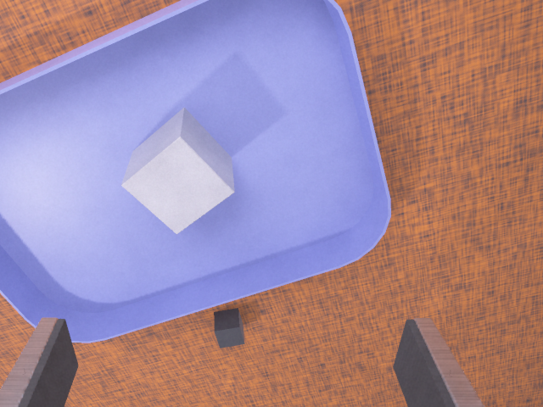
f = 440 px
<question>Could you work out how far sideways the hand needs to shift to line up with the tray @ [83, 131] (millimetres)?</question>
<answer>Looks like 104 millimetres left.</answer>
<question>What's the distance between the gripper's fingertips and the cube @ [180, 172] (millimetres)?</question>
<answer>The fingertips are 175 millimetres from the cube @ [180, 172].</answer>
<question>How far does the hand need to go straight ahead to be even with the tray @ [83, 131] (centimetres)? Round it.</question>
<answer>About 22 centimetres.</answer>
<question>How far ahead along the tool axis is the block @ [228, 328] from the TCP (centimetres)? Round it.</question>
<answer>Roughly 20 centimetres.</answer>
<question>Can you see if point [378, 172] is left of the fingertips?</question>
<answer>no</answer>
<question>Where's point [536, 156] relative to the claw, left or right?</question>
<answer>From what I can see, right.</answer>
